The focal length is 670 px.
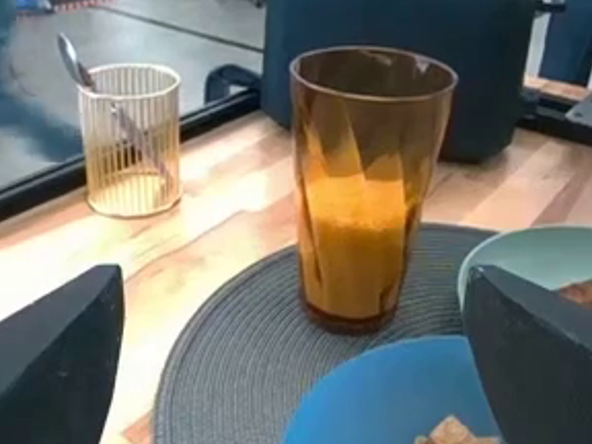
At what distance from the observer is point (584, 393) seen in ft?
0.26

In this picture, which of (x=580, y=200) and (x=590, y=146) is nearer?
(x=580, y=200)

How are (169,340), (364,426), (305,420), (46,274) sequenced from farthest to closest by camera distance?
(46,274), (169,340), (364,426), (305,420)

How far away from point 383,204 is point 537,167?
1.086 ft

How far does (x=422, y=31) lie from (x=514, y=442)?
0.53 metres

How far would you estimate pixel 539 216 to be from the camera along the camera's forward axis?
57.3 cm

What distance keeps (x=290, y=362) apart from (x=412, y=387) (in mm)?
98

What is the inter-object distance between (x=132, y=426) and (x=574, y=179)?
0.47m

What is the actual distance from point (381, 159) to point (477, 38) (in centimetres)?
27.6

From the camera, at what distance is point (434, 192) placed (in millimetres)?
596

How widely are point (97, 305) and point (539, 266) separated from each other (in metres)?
0.42

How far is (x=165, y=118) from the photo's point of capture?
51.3 cm

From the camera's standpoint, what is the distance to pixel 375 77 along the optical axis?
1.340 ft

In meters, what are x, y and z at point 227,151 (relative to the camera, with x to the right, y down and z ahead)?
(-0.068, -0.069, 0.638)

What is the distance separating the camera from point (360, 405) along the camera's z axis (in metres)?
0.30

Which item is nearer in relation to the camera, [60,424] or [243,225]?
[60,424]

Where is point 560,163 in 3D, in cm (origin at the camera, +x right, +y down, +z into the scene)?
(25.1, -5.7, 65.9)

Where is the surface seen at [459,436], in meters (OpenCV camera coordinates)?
(0.074, 0.098, 0.320)

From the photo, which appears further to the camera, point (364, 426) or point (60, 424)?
point (364, 426)

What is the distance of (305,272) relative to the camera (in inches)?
16.60

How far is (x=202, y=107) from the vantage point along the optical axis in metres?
0.69

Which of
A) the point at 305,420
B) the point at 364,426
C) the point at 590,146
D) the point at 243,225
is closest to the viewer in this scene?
the point at 305,420

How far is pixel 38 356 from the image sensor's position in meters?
0.07
